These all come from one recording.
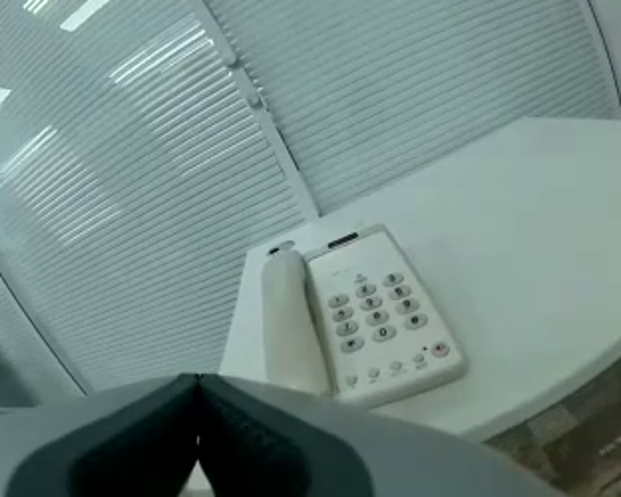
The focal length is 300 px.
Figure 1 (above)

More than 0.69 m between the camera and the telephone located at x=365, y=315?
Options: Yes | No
No
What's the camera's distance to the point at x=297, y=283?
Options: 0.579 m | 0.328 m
0.328 m
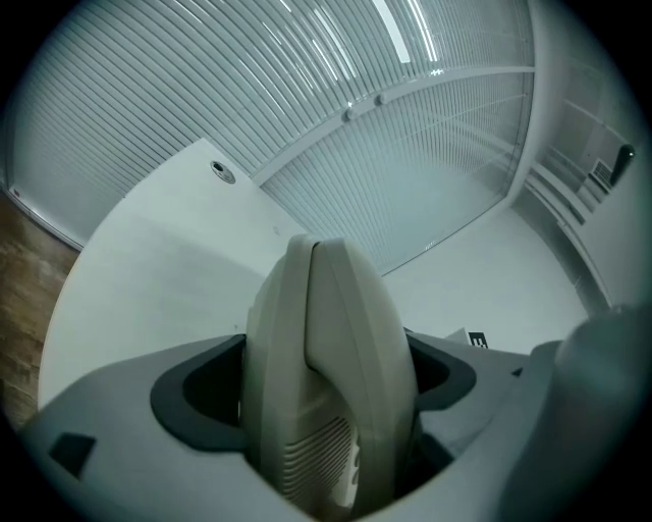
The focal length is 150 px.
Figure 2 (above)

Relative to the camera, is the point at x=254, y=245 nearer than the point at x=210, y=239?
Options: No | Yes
No
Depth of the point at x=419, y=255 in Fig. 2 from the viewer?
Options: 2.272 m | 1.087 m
1.087 m
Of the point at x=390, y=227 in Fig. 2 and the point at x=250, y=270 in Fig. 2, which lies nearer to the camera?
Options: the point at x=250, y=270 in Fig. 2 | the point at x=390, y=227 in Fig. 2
the point at x=250, y=270 in Fig. 2
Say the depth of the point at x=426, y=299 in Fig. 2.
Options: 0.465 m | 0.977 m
0.977 m
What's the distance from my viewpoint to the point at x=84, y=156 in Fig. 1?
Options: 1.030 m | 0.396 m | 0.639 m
0.639 m
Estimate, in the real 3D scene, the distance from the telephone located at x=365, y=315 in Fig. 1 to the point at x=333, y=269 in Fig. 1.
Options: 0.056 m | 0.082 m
0.082 m
